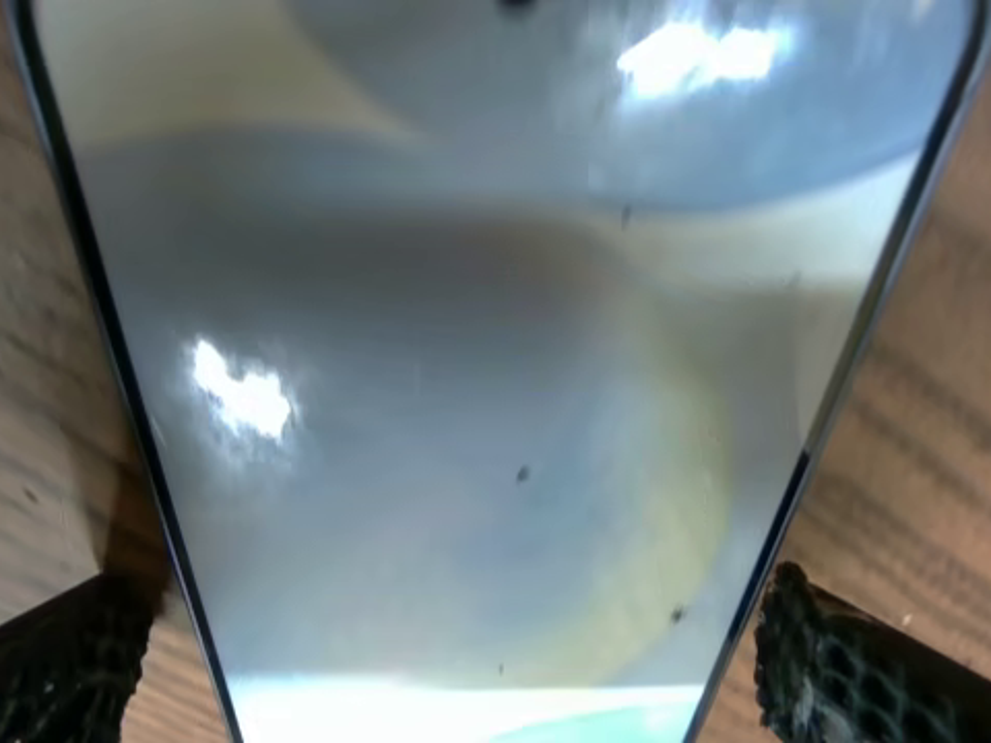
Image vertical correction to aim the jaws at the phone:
Up.
